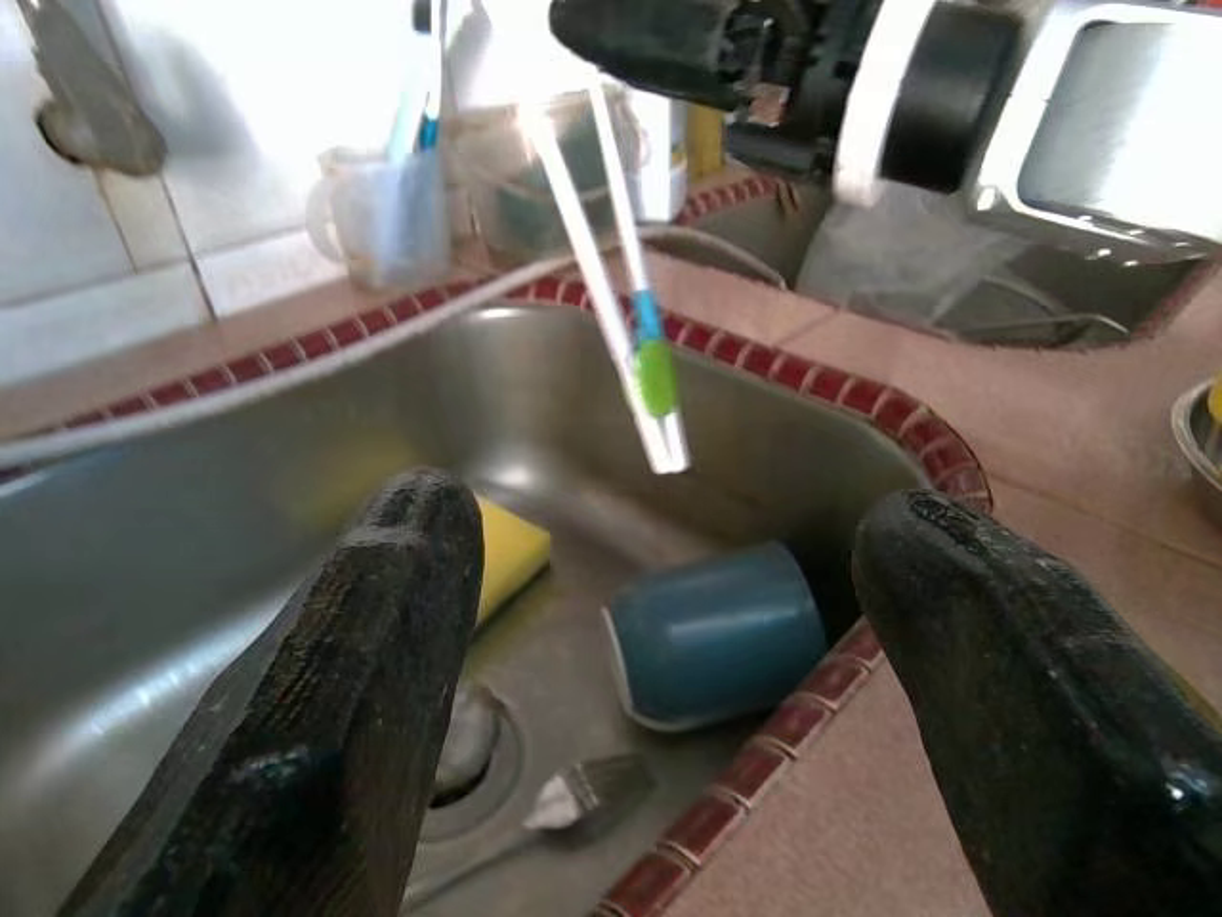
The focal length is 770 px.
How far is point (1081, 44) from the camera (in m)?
0.17
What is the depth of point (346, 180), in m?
0.43
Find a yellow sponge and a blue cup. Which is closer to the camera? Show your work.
Yellow sponge: at (516, 545), depth: about 47.3 cm
Blue cup: at (715, 639), depth: about 35.7 cm
Depths: 35.7 < 47.3
Answer: blue cup
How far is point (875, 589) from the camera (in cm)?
9.7
